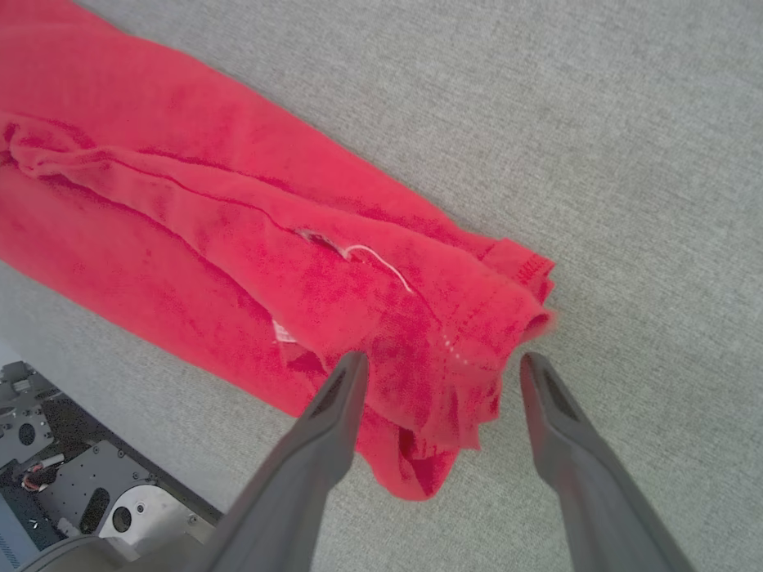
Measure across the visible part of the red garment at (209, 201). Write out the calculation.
Physical size ≈ 11.7 cm
Endpoints: (135, 333), (267, 101)
Apparent size = √((267 − 135)² + (333 − 101)²) = 267 px
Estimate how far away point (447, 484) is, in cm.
16.2
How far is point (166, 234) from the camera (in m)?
0.170
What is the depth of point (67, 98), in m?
0.171
